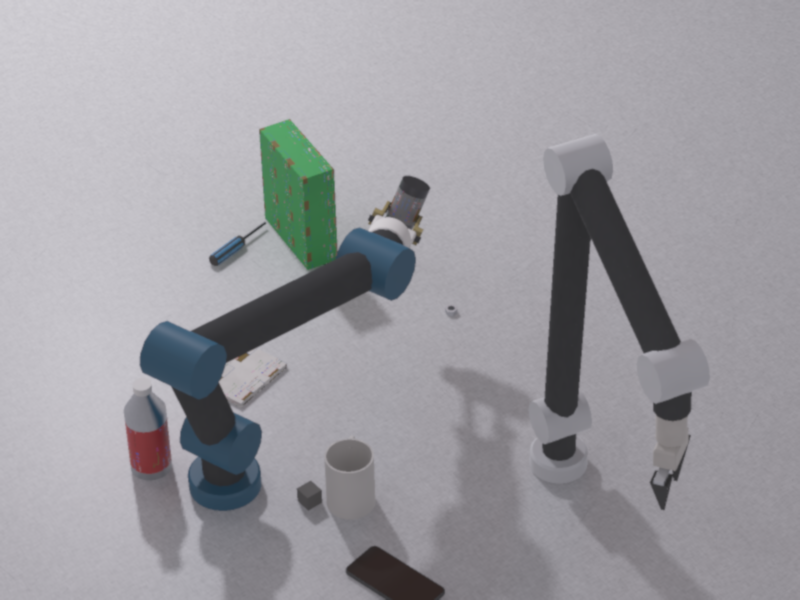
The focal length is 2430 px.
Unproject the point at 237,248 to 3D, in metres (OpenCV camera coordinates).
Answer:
(-0.291, -0.092, 4.355)

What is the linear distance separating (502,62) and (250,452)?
4.161ft

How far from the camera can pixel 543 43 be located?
484.7 cm

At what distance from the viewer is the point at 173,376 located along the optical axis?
362.1cm

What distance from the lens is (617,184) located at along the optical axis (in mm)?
4499

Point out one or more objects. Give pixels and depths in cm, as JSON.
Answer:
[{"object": "screwdriver", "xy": [231, 247], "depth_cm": 434.7}, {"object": "cube", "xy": [309, 495], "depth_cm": 386.1}]

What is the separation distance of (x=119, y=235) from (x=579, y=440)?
990 mm

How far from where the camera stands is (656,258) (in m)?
4.336

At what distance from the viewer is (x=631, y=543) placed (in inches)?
149.98

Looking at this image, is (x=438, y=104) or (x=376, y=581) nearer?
(x=376, y=581)

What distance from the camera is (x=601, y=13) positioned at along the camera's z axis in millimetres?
4924

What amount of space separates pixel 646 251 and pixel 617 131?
0.359 m

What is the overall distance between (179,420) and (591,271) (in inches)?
31.37

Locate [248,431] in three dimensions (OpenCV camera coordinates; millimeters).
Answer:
(-238, 206, 3814)

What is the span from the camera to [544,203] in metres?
4.460

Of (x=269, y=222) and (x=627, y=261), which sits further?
(x=269, y=222)

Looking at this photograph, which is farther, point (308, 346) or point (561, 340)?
point (308, 346)

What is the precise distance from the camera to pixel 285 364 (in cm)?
412.4
